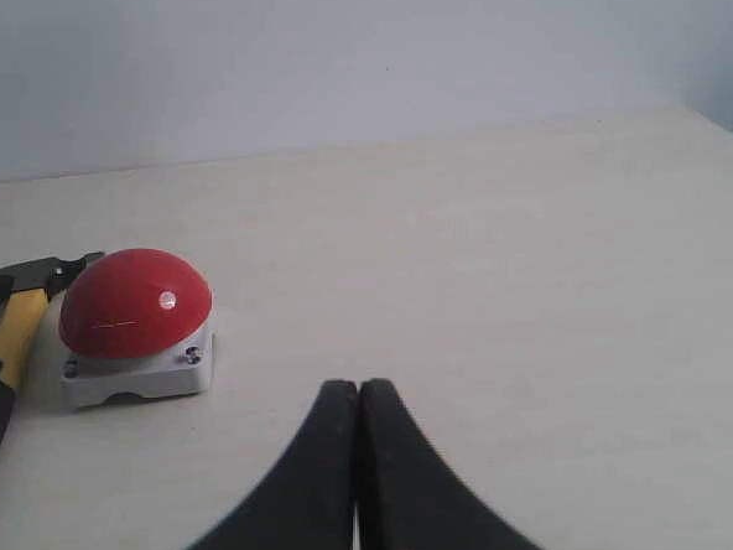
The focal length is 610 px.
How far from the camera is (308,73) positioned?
1.999 ft

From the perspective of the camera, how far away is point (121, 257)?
33.3 centimetres

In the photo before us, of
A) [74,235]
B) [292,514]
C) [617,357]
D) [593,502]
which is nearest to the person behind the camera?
[292,514]

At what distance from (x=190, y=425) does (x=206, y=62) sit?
1.285ft

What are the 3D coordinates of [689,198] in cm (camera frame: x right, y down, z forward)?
(26.2, -6.2, 50.4)

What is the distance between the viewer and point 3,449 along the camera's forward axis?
335 mm

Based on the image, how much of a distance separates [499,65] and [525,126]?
2.85 inches

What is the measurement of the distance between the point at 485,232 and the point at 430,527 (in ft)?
1.399

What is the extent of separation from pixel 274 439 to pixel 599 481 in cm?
16.3

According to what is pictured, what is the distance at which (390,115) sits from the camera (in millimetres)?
643

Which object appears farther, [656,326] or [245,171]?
[245,171]

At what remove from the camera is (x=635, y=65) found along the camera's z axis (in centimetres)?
63.3

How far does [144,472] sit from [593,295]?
293 mm

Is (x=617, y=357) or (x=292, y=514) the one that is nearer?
(x=292, y=514)

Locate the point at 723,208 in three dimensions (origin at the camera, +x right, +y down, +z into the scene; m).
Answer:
(0.280, -0.052, 0.488)

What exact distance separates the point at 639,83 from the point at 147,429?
585 millimetres

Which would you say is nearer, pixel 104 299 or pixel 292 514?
pixel 292 514

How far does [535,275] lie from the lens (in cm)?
43.1

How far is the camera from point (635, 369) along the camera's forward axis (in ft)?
1.158

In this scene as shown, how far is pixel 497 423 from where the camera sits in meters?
0.328

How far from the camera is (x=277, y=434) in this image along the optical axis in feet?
1.086

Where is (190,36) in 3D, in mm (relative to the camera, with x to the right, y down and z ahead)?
(-169, -229, 578)

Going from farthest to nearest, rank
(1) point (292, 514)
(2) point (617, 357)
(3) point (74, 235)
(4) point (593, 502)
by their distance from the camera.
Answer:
(3) point (74, 235) → (2) point (617, 357) → (4) point (593, 502) → (1) point (292, 514)
